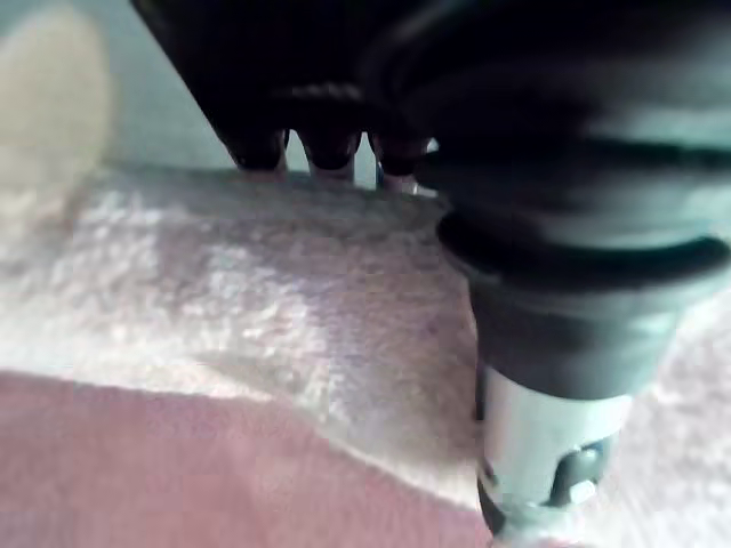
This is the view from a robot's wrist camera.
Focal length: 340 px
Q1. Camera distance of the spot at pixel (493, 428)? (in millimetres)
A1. The depth is 92 mm.

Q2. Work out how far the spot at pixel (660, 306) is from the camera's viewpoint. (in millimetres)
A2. About 63 mm.

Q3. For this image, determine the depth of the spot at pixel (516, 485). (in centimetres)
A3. 9.1 cm.

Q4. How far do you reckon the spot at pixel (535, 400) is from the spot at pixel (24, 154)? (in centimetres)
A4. They're about 19.7 cm apart.

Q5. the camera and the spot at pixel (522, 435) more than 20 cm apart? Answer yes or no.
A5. no

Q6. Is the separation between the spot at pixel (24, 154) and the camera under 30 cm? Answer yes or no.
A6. yes

